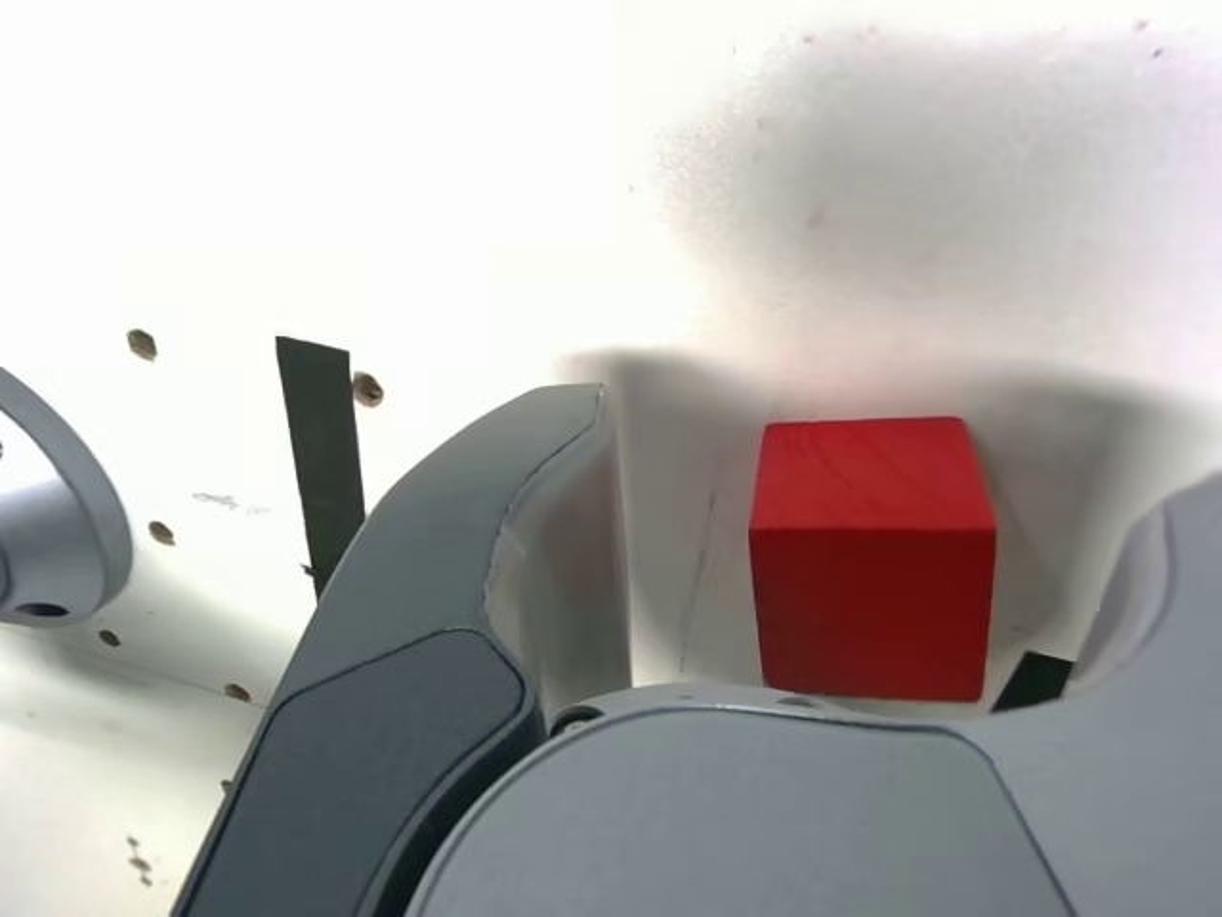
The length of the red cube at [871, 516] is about 5.4 cm.
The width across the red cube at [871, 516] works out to 3.8 cm.
